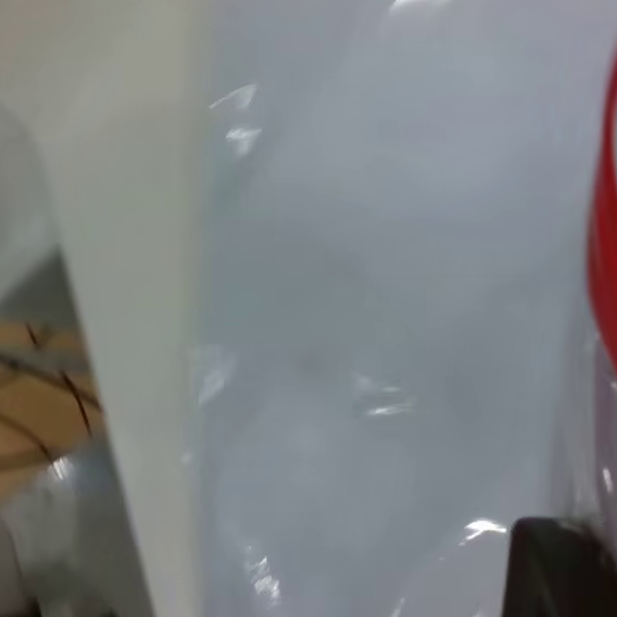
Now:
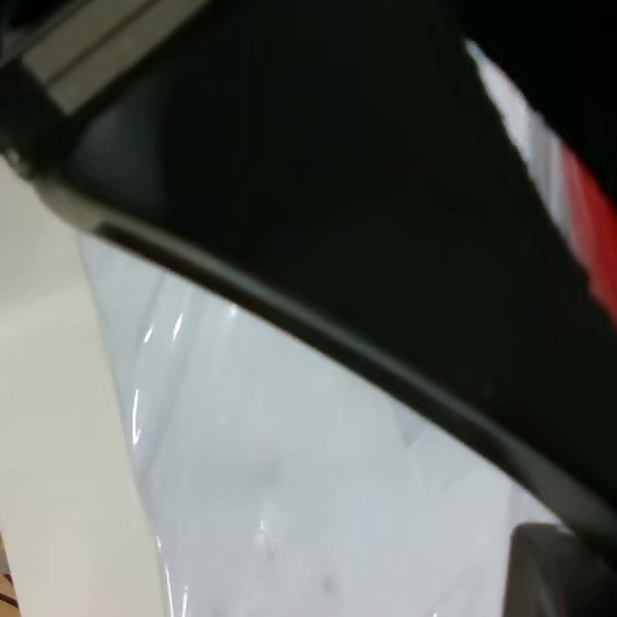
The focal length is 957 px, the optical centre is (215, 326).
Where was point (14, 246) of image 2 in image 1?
[105, 14]
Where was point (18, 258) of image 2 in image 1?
[108, 27]
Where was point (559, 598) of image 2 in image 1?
on the gripper
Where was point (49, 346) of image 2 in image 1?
[143, 129]
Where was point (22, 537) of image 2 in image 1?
[109, 333]
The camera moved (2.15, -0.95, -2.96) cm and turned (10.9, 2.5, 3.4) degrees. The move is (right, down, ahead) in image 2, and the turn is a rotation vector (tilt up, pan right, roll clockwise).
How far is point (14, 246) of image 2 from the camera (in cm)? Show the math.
Match in image 1: (105, 14)
Lens distortion: small
Corrected for the turn = (105, 14) rotated by (-10.9, -2.5, -3.4) degrees = (55, 212)
Disparity in x = 55 - 14 = 41 px
Pixels from centre = 55 - 215 = -160 px
Depth = (focal length * move right - pixels from centre * move ahead) / disparity = (957 * 2.15 - (-160) * (-2.96)) / 41 = (2057.55 - 473.6) / 41 = 1583.95 / 41 = 38.6 cm
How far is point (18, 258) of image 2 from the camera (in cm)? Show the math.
Match in image 1: (108, 27)
Lens distortion: small
Corrected for the turn = (108, 27) rotated by (-10.9, -2.5, -3.4) degrees = (59, 224)
Disparity in x = 59 - 18 = 41 px
Pixels from centre = 59 - 215 = -156 px
Depth = (focal length * move right - pixels from centre * move ahead) / disparity = (957 * 2.15 - (-156) * (-2.96)) / 41 = (2057.55 - 461.76) / 41 = 1595.79 / 41 = 38.9 cm
